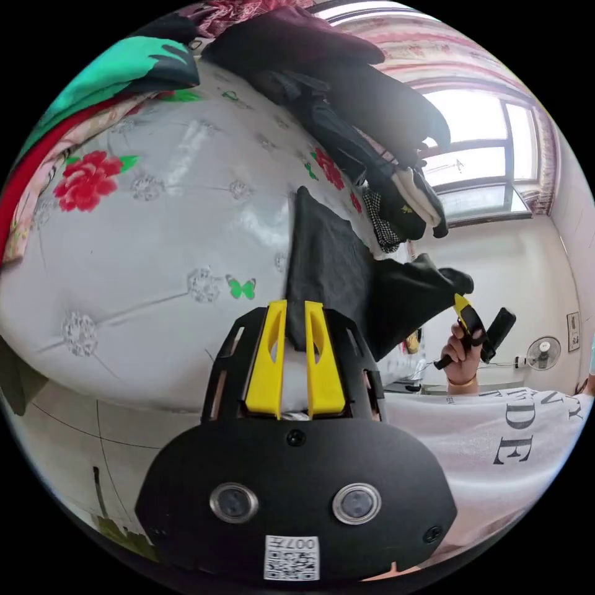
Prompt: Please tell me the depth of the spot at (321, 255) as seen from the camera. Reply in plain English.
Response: The depth is 27.6 cm.

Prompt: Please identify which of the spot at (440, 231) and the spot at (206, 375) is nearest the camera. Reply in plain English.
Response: Should be the spot at (206, 375).

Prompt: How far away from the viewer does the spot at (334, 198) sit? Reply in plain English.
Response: 38.3 cm.

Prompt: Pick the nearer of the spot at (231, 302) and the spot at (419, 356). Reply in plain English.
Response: I'd say the spot at (231, 302).

